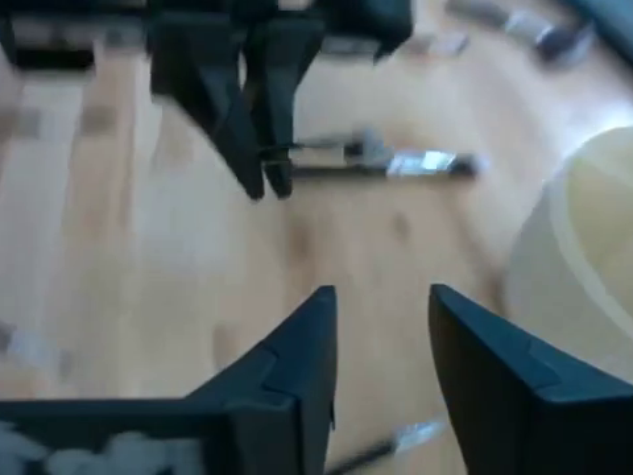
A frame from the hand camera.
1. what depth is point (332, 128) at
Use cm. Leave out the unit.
34.3
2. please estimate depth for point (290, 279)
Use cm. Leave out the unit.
26.5
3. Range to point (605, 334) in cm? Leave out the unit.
15.5
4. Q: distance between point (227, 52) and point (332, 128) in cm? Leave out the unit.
16.4
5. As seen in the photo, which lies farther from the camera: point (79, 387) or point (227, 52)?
point (79, 387)
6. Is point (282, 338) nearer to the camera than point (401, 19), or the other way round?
point (282, 338)
